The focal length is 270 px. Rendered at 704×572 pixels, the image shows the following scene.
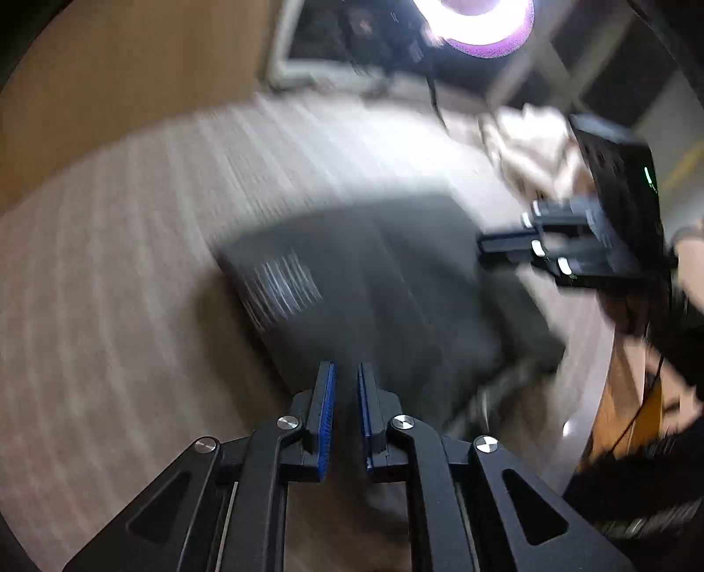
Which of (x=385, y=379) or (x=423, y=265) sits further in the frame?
(x=423, y=265)

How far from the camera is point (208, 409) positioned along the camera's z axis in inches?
5.20

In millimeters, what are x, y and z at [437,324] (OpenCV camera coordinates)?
(52, 15, 155)

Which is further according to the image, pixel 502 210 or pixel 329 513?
pixel 502 210

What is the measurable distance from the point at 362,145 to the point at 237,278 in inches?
9.33

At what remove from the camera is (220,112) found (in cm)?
25.3

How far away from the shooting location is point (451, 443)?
0.229ft

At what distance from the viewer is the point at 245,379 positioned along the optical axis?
5.77 inches

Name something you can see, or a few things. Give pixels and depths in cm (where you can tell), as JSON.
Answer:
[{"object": "dark grey garment", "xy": [396, 281], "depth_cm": 16.3}, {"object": "checked cover", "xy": [110, 286]}, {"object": "cream garment", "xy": [528, 145], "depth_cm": 37.8}, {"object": "ring light", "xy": [475, 17]}]

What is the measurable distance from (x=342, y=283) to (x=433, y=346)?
6.3 centimetres

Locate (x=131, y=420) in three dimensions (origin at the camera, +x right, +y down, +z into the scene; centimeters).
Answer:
(-13.0, 7.3, 11.2)

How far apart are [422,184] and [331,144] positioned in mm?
112

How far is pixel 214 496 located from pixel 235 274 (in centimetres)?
11.8

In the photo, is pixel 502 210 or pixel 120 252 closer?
pixel 120 252

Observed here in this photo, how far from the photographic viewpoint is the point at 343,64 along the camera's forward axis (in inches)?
15.73

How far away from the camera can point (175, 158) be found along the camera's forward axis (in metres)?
0.203

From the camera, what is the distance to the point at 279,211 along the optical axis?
0.679 ft

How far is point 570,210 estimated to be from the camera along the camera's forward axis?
0.147 metres
